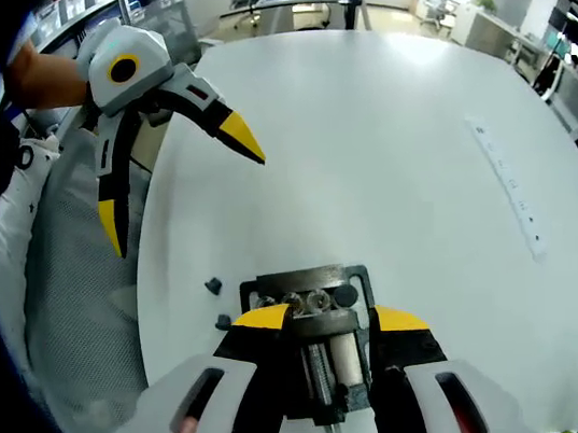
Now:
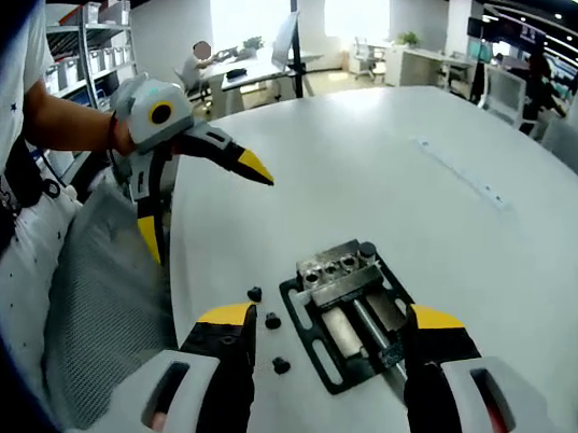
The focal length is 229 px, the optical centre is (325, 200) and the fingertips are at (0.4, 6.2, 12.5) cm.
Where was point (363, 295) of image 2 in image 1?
[325, 340]
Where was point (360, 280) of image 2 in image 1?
[325, 326]
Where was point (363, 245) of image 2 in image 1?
[342, 289]
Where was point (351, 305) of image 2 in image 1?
[307, 347]
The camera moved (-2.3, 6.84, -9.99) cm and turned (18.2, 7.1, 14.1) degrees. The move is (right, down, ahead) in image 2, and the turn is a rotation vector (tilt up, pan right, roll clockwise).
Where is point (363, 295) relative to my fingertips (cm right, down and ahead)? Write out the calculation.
Same point in image 1: (325, 340)
Lens distortion: too large to triangulate
Depth by eye ≈ 22.9 cm
Right of the camera ≈ 4.1 cm
Down from the camera ≈ 10.2 cm
Offset = (right, down, depth) − fingertips = (4.1, 10.2, 22.9) − (0.4, 6.2, 12.5) = (3.7, 4.0, 10.4) cm
If I closed now, would that point be between the fingertips? no
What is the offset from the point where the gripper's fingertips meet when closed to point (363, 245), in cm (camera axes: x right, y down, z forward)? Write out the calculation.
Same point in image 1: (342, 289)
Lens distortion: small
With the camera's turn undone = (342, 289) rotated by (-18.2, -7.1, -14.1) degrees = (350, 381)
Parallax in y = 381 − 245 = 136 px
Pixels from centre = 381 − 200 = 181 px
Depth = (focal length × move down − pixels from centre × move ahead) / parallax = (229 × 6.84 − 181 × (-9.99)) / 136 = (1566.36 − (-1808.19)) / 136 = 3374.55 / 136 = 24.8 cm
Right of the camera = (x − centre x) × depth / focal length = (363 − 325) × 24.8 / 229 = 4.1 cm
Down from the camera = (y − centre y) × depth / focal length = (245 − 200) × 24.8 / 229 = 4.9 cm
Offset = (right, down, depth) − fingertips = (4.1, 4.9, 24.8) − (0.4, 6.2, 12.5) = (3.7, -1.3, 12.3) cm
If I closed now, would that point be between the fingertips? no
